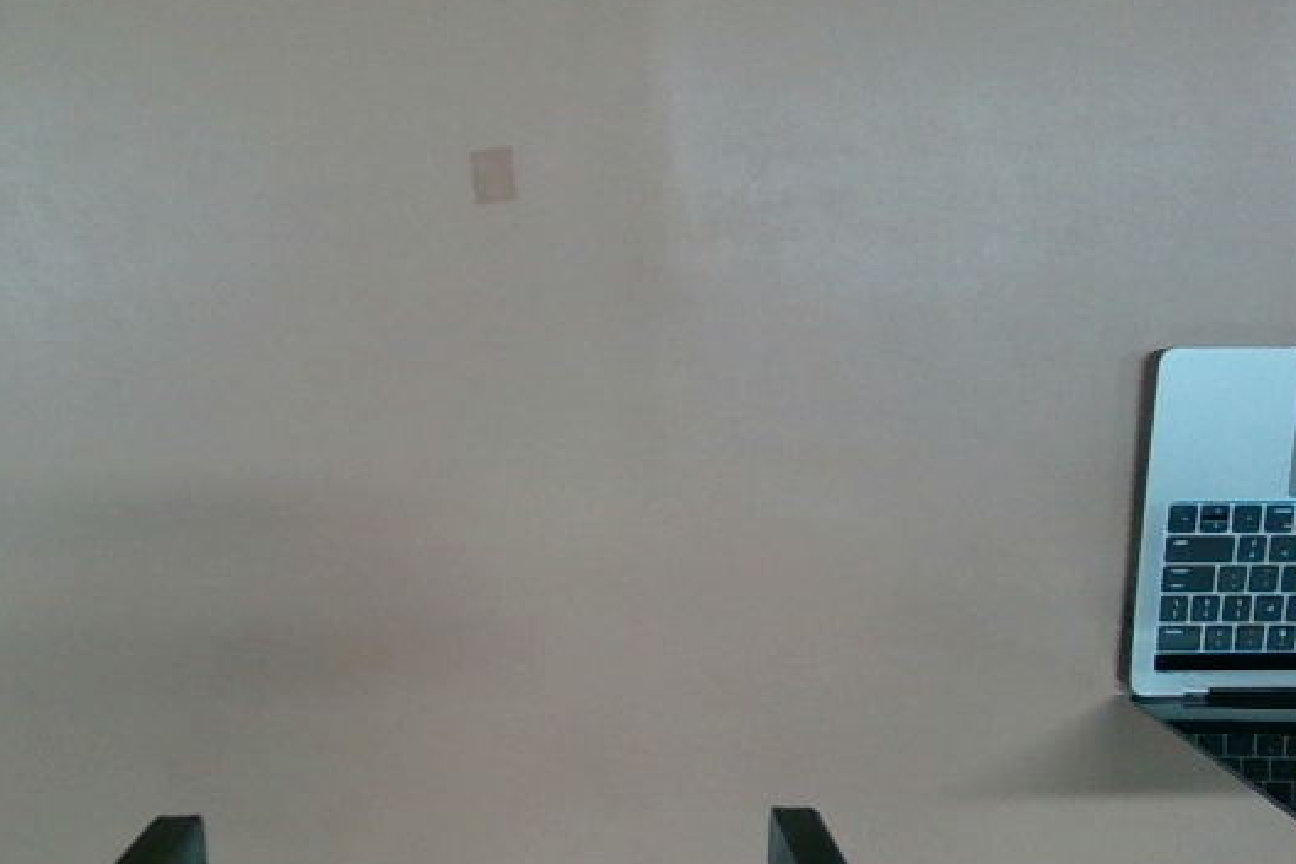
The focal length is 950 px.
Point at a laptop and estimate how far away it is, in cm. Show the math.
Position in the image: (1228, 619)
Opposite edges: (1228, 349), (1228, 767)
Span in the image = 767 - 349 = 418 px
Real span ≈ 23.3 cm
Distance = focal length · real span / span in the image = 950 · 23.3 / 418 = 53.0 cm
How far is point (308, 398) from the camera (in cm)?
55.8
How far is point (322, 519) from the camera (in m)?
0.568
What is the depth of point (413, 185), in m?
0.539
